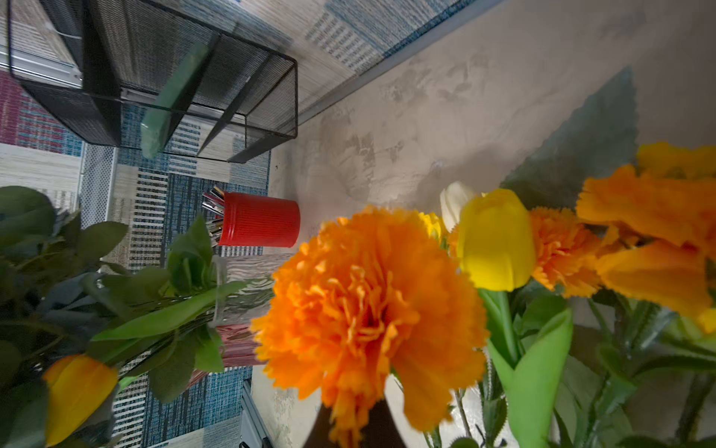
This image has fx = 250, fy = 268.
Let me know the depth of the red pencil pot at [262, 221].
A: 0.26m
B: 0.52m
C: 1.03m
B
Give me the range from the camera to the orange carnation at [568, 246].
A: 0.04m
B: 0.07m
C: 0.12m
C
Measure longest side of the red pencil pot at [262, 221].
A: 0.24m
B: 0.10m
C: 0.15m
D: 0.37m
C
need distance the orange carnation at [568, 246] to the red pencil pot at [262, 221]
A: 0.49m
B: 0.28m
A
